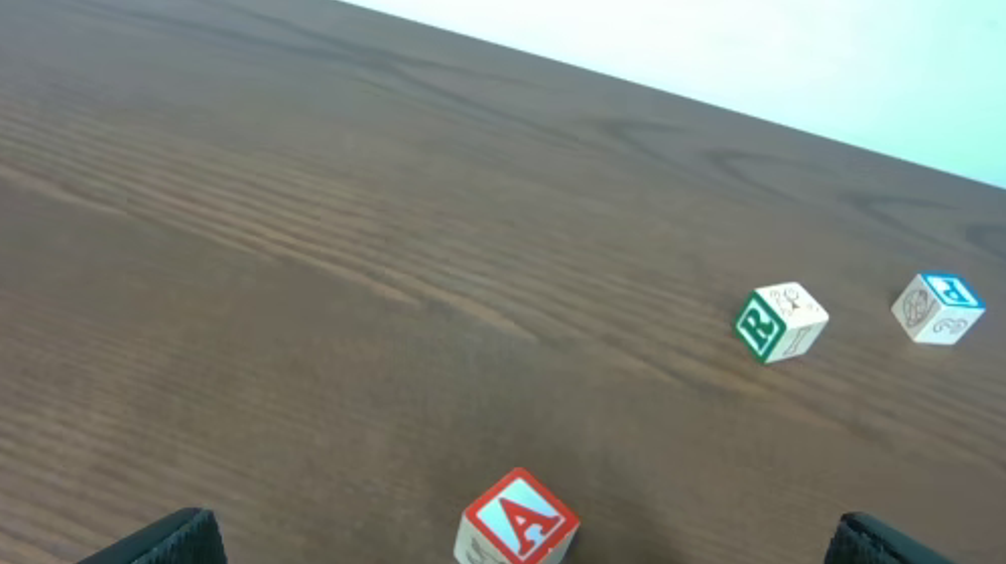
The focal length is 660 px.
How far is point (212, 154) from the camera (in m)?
0.386
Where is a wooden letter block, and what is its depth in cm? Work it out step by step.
Position in the image: (938, 307)
Edges: (909, 336), (964, 280)
Size in the image = √((964 - 909)² + (336 - 280)²) = 78 px
Actual size ≈ 4.4 cm
Depth = focal length × actual size / size in the image = 660 × 4.4 / 78 = 37.2 cm
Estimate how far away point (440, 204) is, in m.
0.392
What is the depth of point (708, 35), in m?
0.557
